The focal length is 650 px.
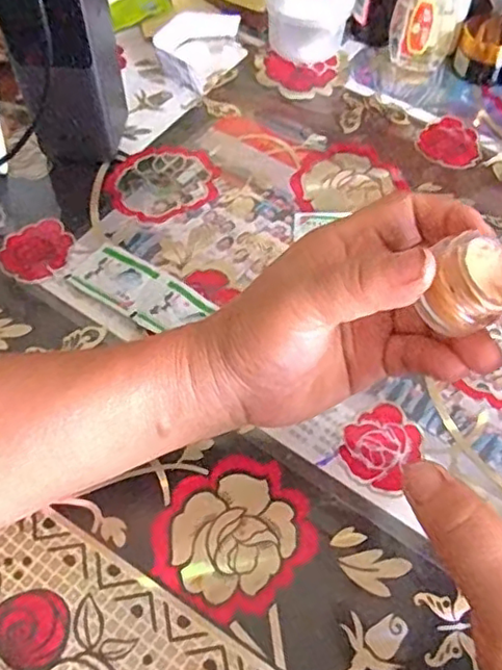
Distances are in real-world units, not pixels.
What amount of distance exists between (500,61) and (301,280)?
360 mm

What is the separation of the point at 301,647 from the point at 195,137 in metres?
0.348

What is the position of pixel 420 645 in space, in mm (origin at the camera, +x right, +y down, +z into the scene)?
(76, 139, 284)

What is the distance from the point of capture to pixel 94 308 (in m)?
0.389

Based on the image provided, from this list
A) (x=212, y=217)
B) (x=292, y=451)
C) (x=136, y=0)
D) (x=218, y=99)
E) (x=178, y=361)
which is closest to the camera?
(x=178, y=361)

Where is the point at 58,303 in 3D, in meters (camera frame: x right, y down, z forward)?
(-0.115, -0.019, 0.391)

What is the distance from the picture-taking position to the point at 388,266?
0.225m

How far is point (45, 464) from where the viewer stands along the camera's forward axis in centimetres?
26.9

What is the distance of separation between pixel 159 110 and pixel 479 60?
0.816 feet

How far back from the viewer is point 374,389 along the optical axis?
1.174ft

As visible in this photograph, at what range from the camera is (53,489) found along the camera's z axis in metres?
0.283

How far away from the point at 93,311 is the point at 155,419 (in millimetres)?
135

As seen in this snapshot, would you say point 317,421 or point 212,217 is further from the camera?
point 212,217

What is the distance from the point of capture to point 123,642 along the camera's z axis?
285 mm

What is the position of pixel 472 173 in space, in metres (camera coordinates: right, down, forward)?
(0.155, -0.113, 0.458)

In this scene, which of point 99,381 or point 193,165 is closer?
point 99,381

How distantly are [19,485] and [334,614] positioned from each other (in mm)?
151

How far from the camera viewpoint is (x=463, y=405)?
354 mm

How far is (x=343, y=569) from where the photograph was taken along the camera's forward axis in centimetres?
30.3

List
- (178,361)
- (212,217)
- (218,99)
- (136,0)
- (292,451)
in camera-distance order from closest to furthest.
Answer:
(178,361) → (292,451) → (212,217) → (218,99) → (136,0)

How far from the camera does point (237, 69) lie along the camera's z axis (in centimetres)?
51.8

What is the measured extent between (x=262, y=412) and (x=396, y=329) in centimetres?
6.7
